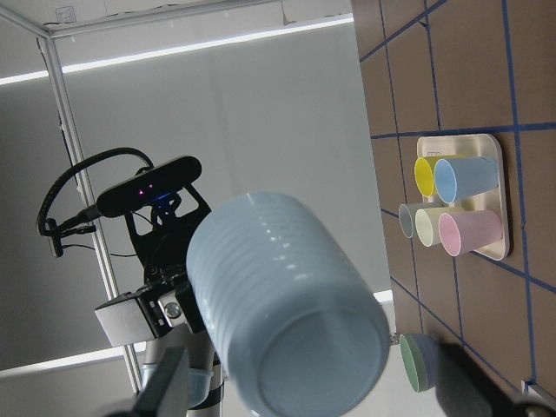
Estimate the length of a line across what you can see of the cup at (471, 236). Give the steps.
True span ~ 6.3 cm
Edges: (466, 212), (475, 249)
Span in the image = sqrt((475 - 466)**2 + (249 - 212)**2) = 38 px
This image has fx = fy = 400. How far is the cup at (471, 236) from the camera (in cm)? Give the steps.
Distance = focal length * true span / span in the image = 400 * 6.3 / 38 = 66.3 cm
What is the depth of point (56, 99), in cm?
121.1
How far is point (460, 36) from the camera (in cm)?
70.3
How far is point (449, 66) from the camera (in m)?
0.758
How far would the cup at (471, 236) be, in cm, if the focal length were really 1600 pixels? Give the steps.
Distance = focal length * true span / span in the image = 1600 * 6.3 / 38 = 265.3 cm
